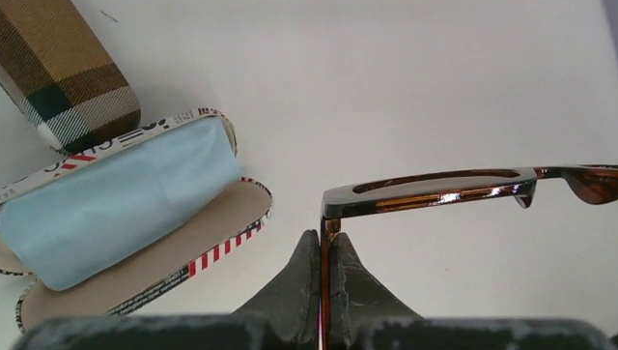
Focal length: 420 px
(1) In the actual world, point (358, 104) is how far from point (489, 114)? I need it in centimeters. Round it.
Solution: About 16 centimeters.
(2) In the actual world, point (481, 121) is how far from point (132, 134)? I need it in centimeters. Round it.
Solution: About 34 centimeters.
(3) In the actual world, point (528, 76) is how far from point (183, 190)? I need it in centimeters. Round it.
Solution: About 41 centimeters.
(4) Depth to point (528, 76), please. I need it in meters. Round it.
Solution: About 0.47 meters.
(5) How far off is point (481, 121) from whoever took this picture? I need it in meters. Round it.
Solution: About 0.43 meters.
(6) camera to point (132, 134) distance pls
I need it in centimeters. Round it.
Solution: About 26 centimeters.
